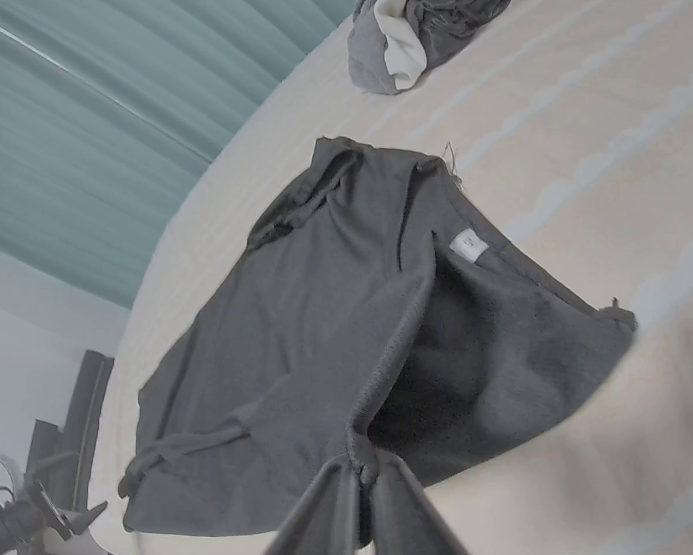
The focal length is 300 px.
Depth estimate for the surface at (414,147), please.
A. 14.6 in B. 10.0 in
B. 10.0 in
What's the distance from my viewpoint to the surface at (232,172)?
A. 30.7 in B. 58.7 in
A. 30.7 in
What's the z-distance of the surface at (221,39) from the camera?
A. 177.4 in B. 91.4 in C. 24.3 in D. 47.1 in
D. 47.1 in
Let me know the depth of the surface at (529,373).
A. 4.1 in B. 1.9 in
A. 4.1 in
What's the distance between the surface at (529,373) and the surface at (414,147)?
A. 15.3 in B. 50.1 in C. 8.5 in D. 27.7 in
C. 8.5 in
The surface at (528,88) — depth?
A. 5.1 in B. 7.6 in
B. 7.6 in
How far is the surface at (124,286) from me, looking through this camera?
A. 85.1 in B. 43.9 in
A. 85.1 in
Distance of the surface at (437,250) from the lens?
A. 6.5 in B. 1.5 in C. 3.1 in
A. 6.5 in
